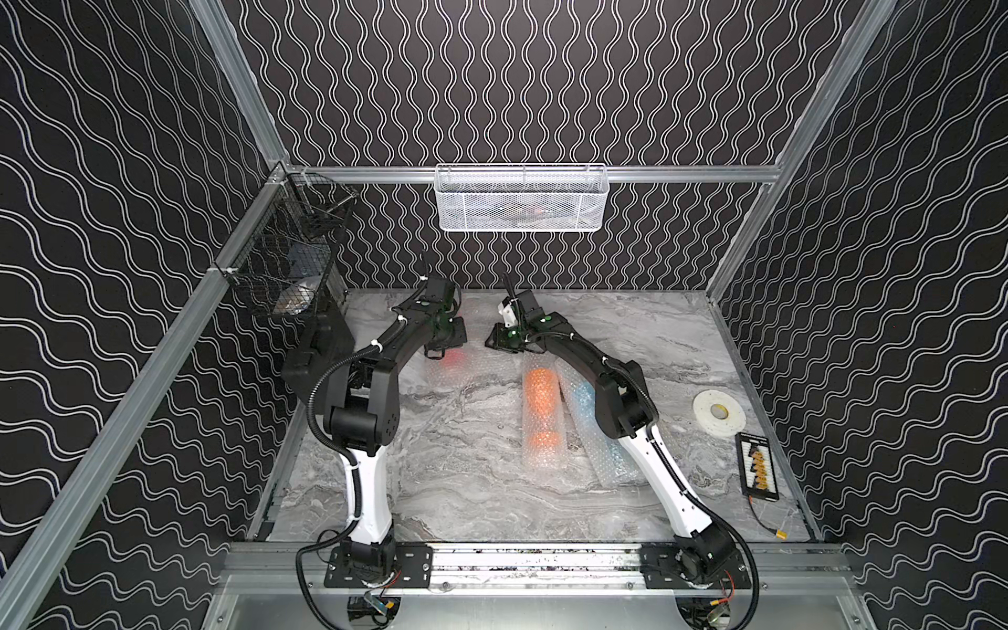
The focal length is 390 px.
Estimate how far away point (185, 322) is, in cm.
63.9
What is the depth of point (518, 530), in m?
0.809
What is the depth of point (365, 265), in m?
1.193
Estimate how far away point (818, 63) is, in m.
0.784
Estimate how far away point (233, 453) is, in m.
0.792
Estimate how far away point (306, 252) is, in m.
0.924
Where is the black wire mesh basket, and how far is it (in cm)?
(281, 259), 94.6 cm
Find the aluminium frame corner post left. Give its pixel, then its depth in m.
(220, 30), 0.718 m
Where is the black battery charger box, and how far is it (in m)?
(756, 463), 0.869 m
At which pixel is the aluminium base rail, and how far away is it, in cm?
(245, 568), 77.3 cm
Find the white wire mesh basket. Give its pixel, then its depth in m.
(521, 192), 0.605 m
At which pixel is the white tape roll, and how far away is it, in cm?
(723, 416), 96.3 cm
